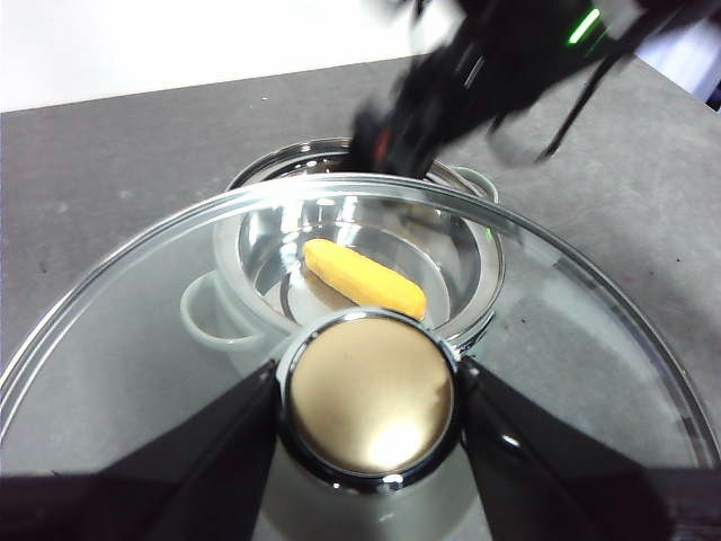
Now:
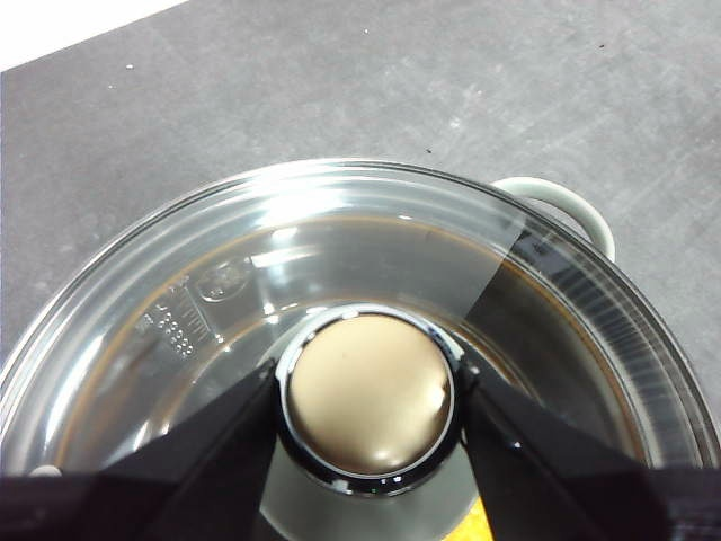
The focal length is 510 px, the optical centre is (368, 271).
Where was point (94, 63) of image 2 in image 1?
[242, 94]
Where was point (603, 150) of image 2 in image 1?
[537, 198]
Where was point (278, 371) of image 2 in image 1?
on the gripper
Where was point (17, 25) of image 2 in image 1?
[205, 62]
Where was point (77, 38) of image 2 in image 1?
[234, 78]
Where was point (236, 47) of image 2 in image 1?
[327, 102]
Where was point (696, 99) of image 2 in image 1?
[605, 184]
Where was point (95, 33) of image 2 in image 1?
[245, 78]
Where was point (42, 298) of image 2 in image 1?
[197, 200]
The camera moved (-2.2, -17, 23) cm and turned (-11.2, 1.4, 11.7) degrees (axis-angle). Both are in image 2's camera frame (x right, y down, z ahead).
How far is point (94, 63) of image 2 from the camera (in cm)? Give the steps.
In image 1: (242, 94)
Lens distortion: small
Corrected for the turn = (242, 94) rotated by (11.2, -1.4, -11.7) degrees = (170, 6)
Shift in x = 170 − 94 = 76 px
Pixels from centre = 170 − 368 = -198 px
Depth = (focal length × move right − pixels from centre × move ahead) / shift = (510 × (-2.2) − (-198) × 23) / 76 = (-1122 − (-4554)) / 76 = 3432 / 76 = 45.2 cm
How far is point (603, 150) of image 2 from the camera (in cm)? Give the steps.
In image 1: (537, 198)
Lens distortion: small
Corrected for the turn = (537, 198) rotated by (11.2, -1.4, -11.7) degrees = (503, 60)
Shift in x = 503 − 603 = -100 px
Pixels from centre = 503 − 368 = 135 px
Depth = (focal length × move right − pixels from centre × move ahead) / shift = (510 × (-2.2) − 135 × 23) / (-100) = (-1122 − 3105) / (-100) = -4227 / (-100) = 42.3 cm
